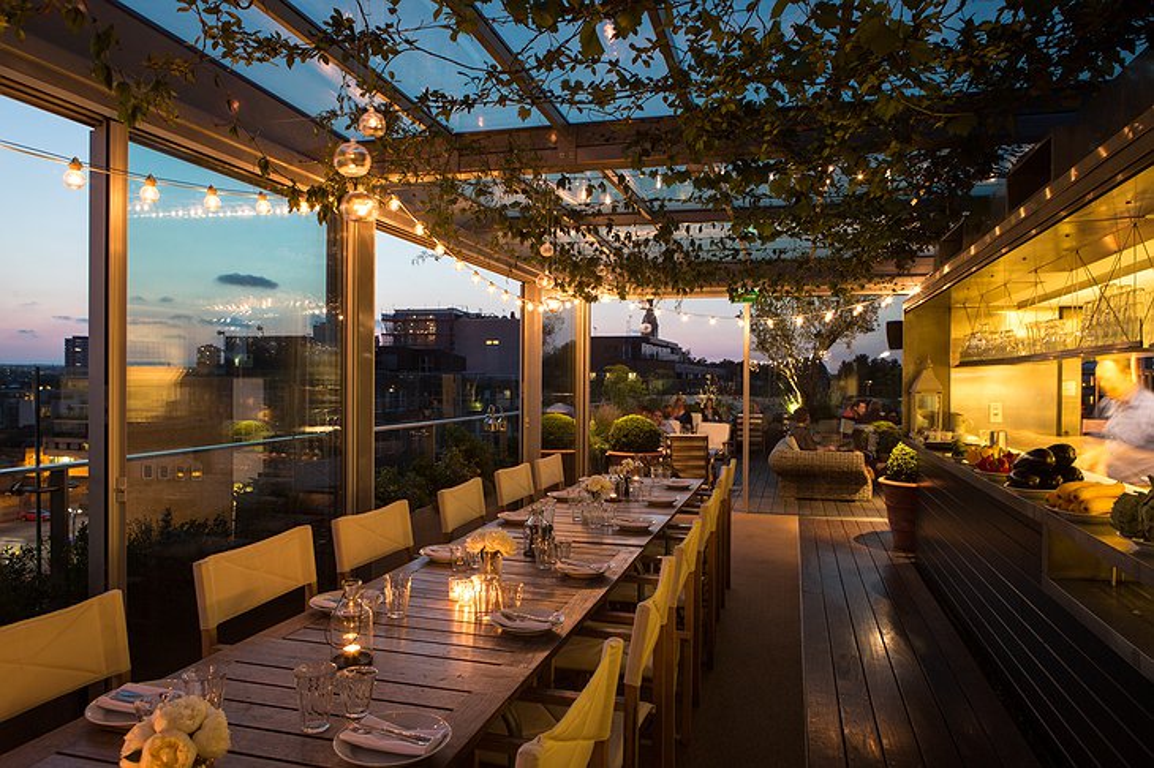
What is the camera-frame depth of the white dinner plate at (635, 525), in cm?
445.7
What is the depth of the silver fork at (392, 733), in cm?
180.8
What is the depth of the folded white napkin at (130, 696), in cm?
191.9
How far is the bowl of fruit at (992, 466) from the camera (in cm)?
465.0
